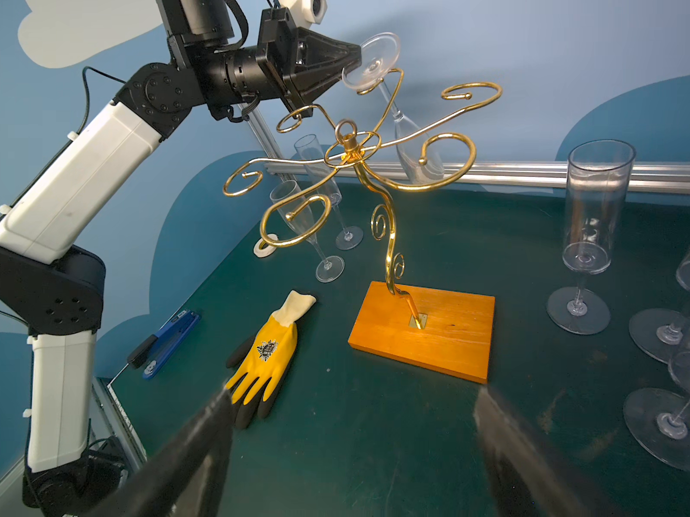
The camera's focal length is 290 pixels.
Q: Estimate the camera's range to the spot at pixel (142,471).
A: 66 mm
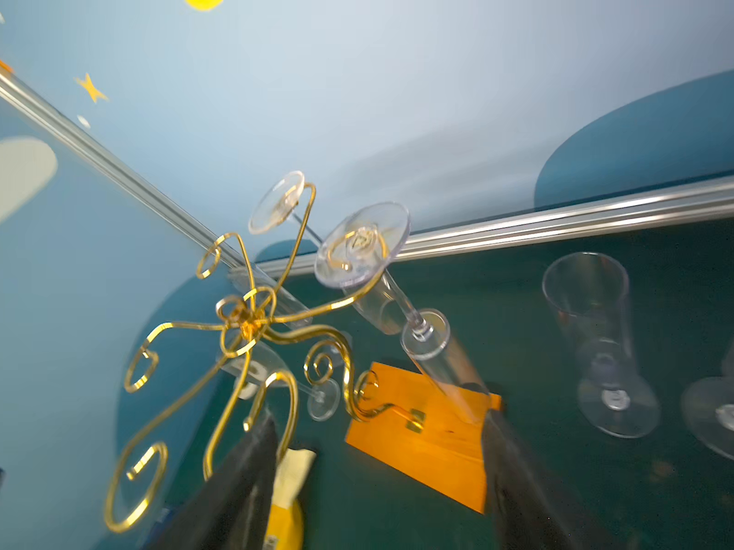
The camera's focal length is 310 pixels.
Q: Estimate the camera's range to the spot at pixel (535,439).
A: 372 mm
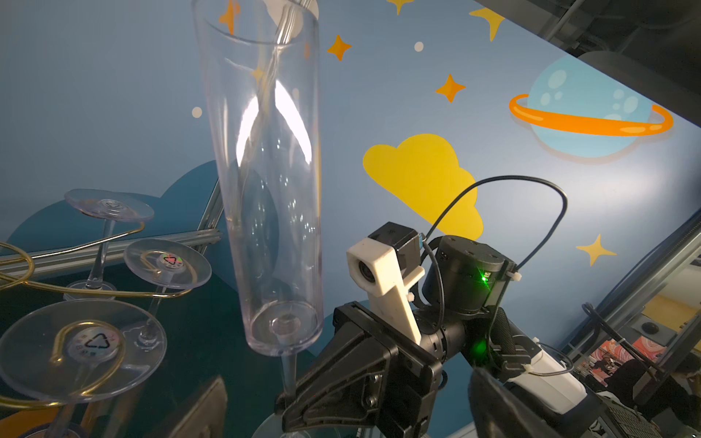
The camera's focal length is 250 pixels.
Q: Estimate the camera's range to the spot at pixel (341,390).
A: 170 mm
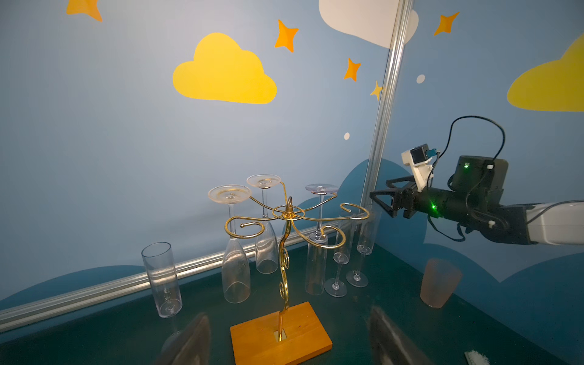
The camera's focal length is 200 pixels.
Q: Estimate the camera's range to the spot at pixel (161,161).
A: 480 mm
